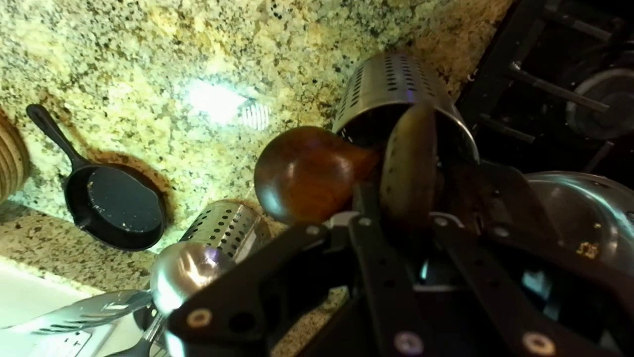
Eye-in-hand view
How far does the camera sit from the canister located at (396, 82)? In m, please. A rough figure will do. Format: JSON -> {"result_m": 0.31}
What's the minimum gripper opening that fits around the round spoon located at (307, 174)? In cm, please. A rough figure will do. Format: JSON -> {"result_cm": 7}
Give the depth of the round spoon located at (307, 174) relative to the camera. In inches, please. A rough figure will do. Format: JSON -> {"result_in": 10}
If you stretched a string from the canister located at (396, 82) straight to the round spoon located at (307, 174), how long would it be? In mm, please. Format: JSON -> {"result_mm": 124}
